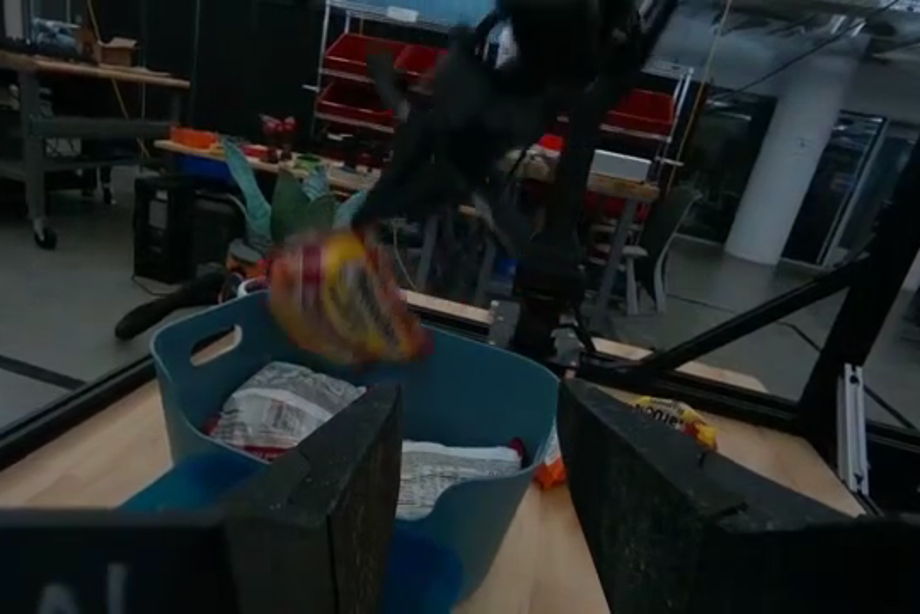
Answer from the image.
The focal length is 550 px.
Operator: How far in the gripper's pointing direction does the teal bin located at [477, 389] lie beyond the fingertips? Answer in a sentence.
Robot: Counting only the direction the gripper points, the teal bin located at [477, 389] is ahead of the jaw tips by 32.2 centimeters.
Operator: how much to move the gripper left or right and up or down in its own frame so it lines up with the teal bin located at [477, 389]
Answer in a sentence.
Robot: The sideways and vertical offset from the gripper's axis to the teal bin located at [477, 389] is 2.2 centimeters right and 16.7 centimeters down.
